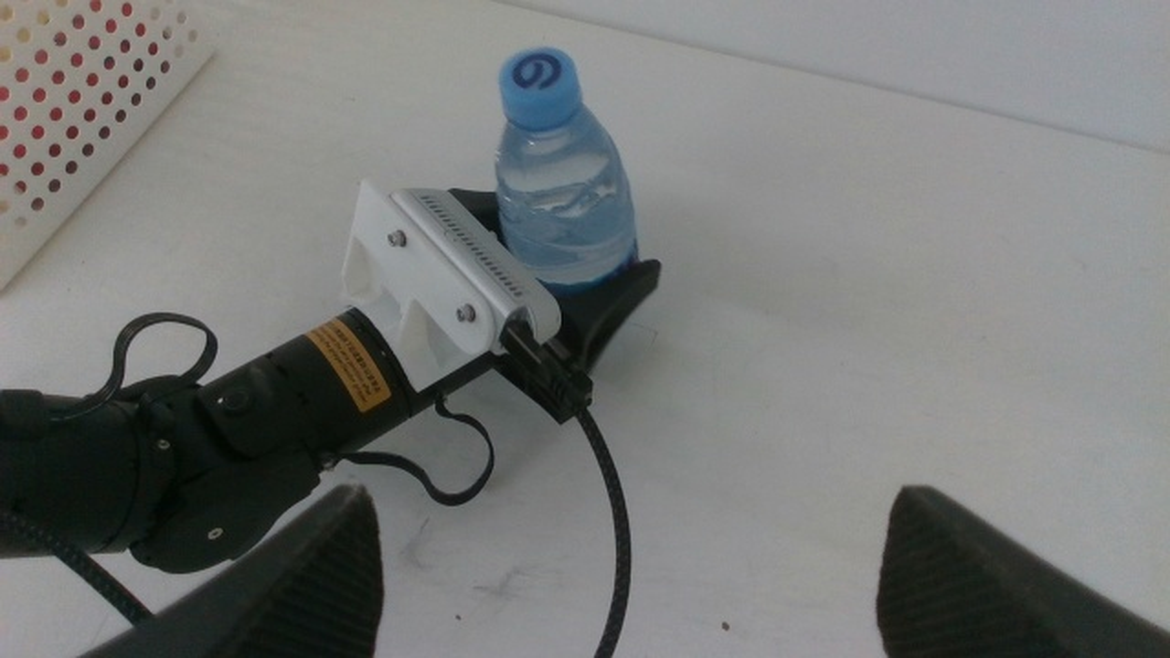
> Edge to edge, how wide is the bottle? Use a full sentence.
Edge to edge, the bottle spans 51 millimetres.
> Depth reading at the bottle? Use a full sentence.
The estimated depth of the bottle from the camera is 334 millimetres.
